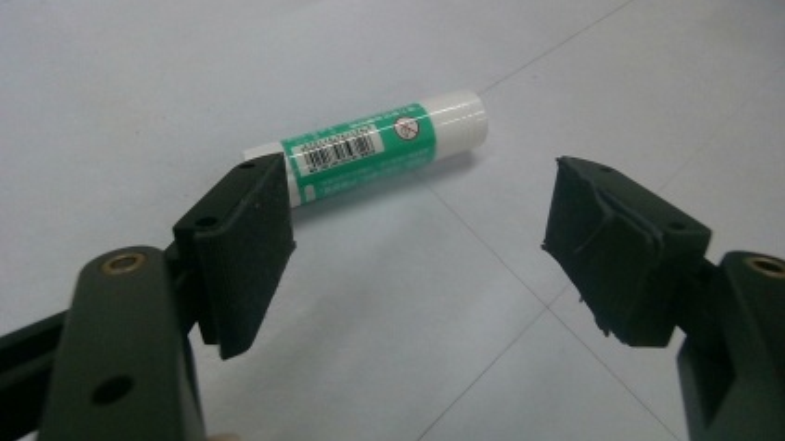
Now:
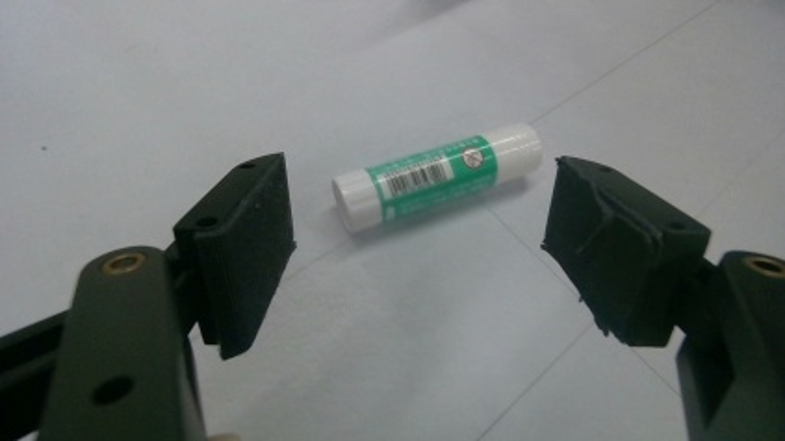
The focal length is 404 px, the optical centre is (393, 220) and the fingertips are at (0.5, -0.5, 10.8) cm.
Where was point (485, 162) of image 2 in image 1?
[421, 133]
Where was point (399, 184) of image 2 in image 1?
[319, 158]
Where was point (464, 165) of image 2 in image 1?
[396, 137]
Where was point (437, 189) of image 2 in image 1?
[364, 164]
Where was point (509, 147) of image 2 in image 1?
[450, 117]
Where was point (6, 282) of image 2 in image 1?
out of view
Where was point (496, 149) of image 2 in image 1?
[435, 119]
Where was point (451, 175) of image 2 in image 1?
[381, 147]
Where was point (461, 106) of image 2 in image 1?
[402, 74]
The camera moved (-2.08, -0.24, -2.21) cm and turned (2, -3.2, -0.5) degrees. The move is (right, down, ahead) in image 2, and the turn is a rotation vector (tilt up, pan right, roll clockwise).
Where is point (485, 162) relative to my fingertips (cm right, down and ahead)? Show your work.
Match in image 1: (421, 133)
Lens distortion: small
Without the rotation = (421, 133) rotated by (-2, 3.2, 0.5) degrees = (444, 148)
Shift in x = 444 - 485 = -41 px
Pixels from centre = 444 - 393 = 51 px
Depth = (focal length × move right - pixels from centre × move ahead) / shift = (404 × (-2.08) - 51 × (-2.21)) / (-41) = (-840.32 - (-112.71)) / (-41) = -727.61 / (-41) = 17.7 cm
Right of the camera = (x - centre x) × depth / focal length = (485 - 393) × 17.7 / 404 = 4.0 cm
Down from the camera = (y - centre y) × depth / focal length = (162 - 220) × 17.7 / 404 = -2.5 cm
Offset = (right, down, depth) - fingertips = (4.0, -2.5, 17.7) - (0.5, -0.5, 10.8) = (3.5, -2.0, 6.9) cm
Between the fingers? no
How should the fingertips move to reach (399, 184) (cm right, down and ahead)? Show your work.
Match in image 1: (319, 158)
Lens distortion: small
Without the rotation = (319, 158) rotated by (-2, 3.2, 0.5) degrees = (343, 172)
Shift in x = 343 - 399 = -56 px
Pixels from centre = 343 - 393 = -50 px
Depth = (focal length × move right - pixels from centre × move ahead) / shift = (404 × (-2.08) - (-50) × (-2.21)) / (-56) = (-840.32 - 110.5) / (-56) = -950.82 / (-56) = 17.0 cm
Right of the camera = (x - centre x) × depth / focal length = (399 - 393) × 17.0 / 404 = 0.3 cm
Down from the camera = (y - centre y) × depth / focal length = (184 - 220) × 17.0 / 404 = -1.5 cm
Offset = (right, down, depth) - fingertips = (0.3, -1.5, 17.0) - (0.5, -0.5, 10.8) = (-0.2, -1.0, 6.2) cm
Between the fingers? no
